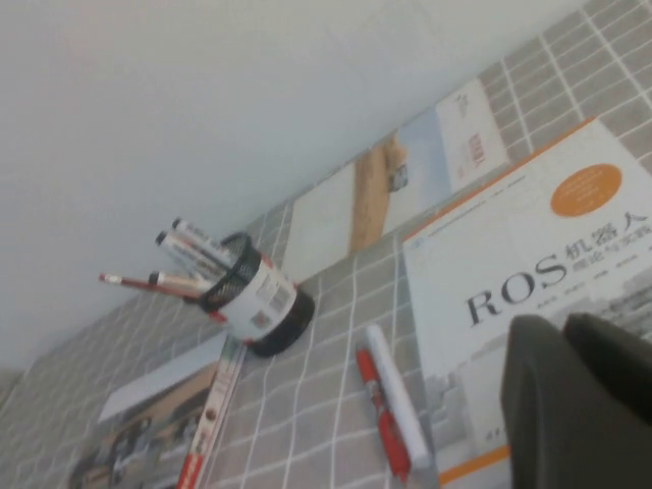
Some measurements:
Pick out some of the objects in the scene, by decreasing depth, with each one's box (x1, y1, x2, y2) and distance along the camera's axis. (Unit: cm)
- white ROS book: [69, 333, 247, 489]; 61.7 cm
- white marker: [172, 218, 237, 270]; 58.8 cm
- white marker: [156, 231, 225, 281]; 58.2 cm
- white marker: [149, 272, 216, 293]; 57.3 cm
- black mesh pen holder: [197, 232, 315, 357]; 57.3 cm
- white marker: [366, 324, 432, 469]; 41.8 cm
- white ROS book: [403, 120, 652, 489]; 41.5 cm
- red pen: [356, 345, 411, 483]; 38.9 cm

